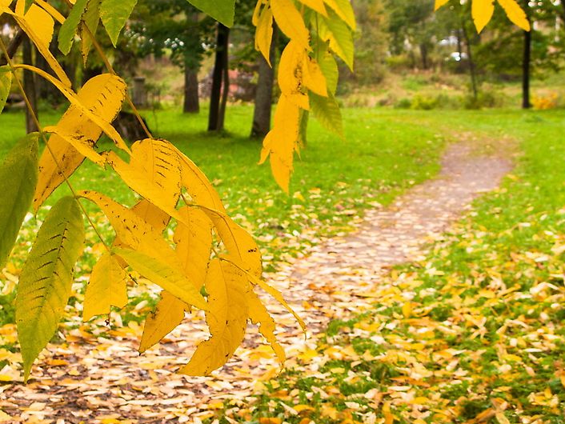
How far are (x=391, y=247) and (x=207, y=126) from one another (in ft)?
33.2

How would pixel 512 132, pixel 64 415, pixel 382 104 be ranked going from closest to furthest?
pixel 64 415 < pixel 512 132 < pixel 382 104

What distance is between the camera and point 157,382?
354 cm

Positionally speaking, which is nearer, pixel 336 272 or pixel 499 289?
pixel 499 289

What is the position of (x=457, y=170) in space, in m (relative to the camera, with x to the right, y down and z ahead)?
(3.27, -0.78, 12.24)

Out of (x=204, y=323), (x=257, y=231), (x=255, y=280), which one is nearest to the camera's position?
(x=255, y=280)

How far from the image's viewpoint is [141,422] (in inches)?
121

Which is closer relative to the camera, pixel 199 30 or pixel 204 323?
pixel 204 323

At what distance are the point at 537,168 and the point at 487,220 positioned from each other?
14.4ft

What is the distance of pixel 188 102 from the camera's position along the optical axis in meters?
20.1

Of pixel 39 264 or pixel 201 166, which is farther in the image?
pixel 201 166

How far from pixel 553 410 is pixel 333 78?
241cm

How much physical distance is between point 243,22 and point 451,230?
804 centimetres

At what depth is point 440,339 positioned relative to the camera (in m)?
4.05

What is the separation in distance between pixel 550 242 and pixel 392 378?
2.89 metres

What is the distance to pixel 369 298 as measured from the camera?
5.08 m

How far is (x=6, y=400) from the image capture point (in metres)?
3.19

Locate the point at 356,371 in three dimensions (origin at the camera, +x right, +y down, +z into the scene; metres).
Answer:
(0.41, 0.89, 3.67)

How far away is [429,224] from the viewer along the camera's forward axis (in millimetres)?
7811

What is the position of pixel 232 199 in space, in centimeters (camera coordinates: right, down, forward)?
(-65, -16, 845)

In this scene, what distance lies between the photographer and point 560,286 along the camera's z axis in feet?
15.2

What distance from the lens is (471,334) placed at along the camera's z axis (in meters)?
4.07

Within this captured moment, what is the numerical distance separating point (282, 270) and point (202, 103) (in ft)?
64.6
